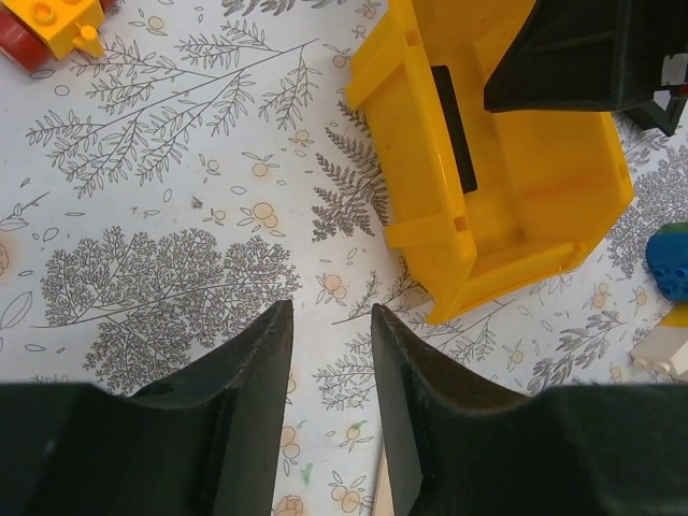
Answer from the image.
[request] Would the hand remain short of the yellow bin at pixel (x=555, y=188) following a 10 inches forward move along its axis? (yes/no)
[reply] No
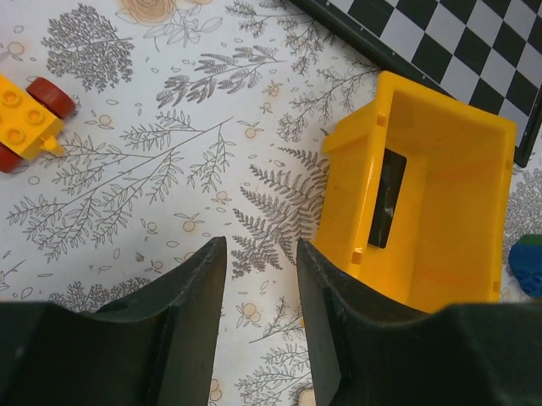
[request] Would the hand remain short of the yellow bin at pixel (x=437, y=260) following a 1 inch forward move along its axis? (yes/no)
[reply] Yes
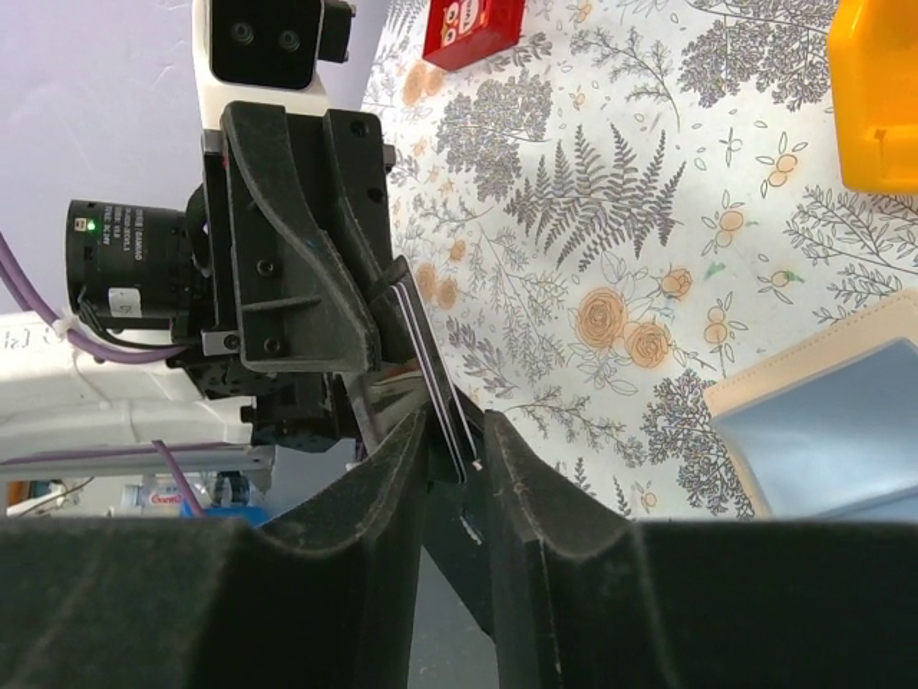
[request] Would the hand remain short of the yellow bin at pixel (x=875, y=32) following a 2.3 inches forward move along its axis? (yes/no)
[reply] Yes
